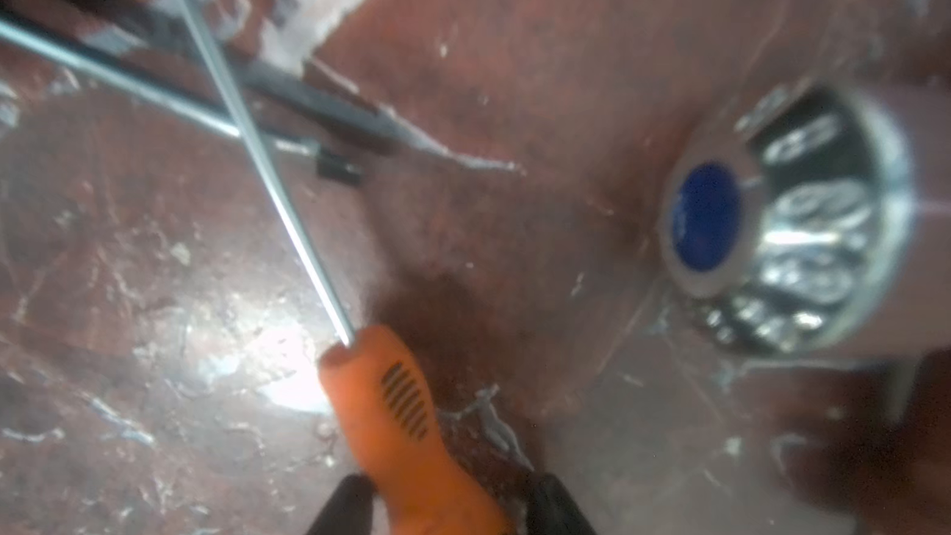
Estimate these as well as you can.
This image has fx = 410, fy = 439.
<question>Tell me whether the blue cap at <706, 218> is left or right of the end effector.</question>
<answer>right</answer>
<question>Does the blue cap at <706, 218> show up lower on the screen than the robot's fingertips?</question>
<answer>no</answer>
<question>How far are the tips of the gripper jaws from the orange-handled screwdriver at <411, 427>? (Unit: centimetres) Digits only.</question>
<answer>2.7</answer>
